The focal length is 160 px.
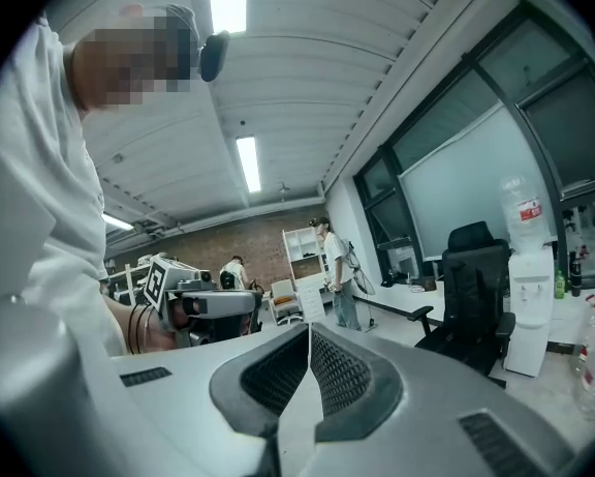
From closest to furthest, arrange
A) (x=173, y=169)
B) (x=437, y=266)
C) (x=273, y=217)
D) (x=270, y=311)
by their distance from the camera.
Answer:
1. (x=437, y=266)
2. (x=173, y=169)
3. (x=270, y=311)
4. (x=273, y=217)

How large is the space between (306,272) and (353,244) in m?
1.241

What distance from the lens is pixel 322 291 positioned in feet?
10.733

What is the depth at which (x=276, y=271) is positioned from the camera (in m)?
3.498

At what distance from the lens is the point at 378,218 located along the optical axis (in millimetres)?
2683

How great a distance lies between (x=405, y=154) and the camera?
180.4 cm

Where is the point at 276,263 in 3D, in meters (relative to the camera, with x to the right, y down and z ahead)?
(-0.487, 0.563, 3.528)

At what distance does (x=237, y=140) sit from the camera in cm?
143.8

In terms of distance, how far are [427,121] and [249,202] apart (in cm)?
349.7

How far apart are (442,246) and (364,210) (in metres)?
1.590

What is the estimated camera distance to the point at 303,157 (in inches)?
100.83

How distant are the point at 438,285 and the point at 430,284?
0.860ft

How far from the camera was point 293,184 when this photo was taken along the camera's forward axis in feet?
11.194

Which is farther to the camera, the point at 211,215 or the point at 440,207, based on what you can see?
the point at 211,215

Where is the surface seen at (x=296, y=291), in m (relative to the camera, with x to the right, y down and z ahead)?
(-0.018, 1.077, 3.092)

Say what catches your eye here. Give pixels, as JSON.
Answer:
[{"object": "water dispenser", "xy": [526, 286]}]

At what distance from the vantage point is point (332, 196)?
139.01 inches

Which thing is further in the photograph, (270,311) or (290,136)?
(270,311)
